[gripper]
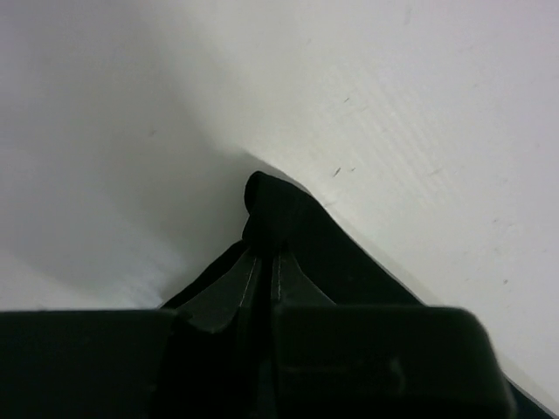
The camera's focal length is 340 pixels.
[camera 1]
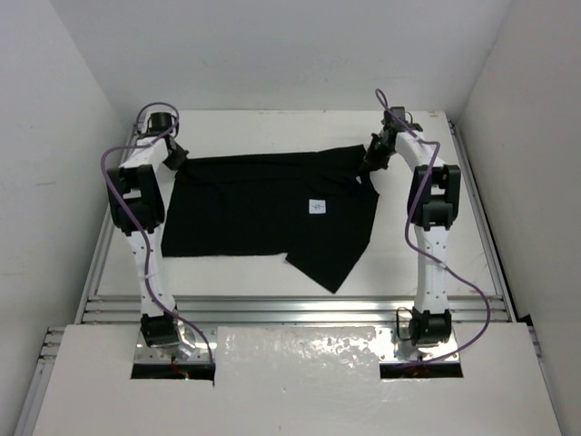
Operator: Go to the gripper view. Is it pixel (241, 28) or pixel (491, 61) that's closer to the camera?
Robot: pixel (241, 28)
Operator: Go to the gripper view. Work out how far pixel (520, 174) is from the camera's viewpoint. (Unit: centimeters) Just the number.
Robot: 17.2
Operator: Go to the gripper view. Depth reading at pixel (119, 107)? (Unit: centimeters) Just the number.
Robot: 12.0
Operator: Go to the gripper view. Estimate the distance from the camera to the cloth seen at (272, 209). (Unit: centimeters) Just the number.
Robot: 14.4
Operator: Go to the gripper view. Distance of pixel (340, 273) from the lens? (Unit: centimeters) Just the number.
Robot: 16.4
